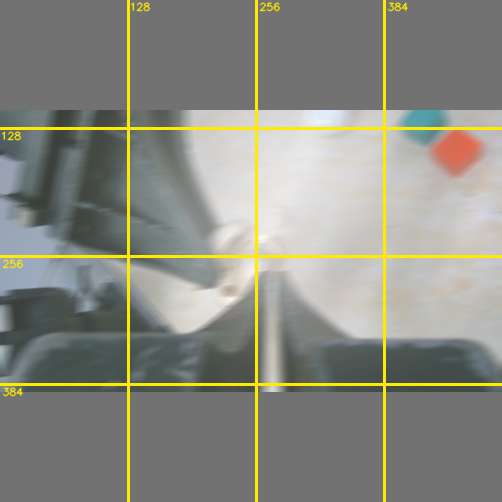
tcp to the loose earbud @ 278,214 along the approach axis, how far 15.1 centimetres
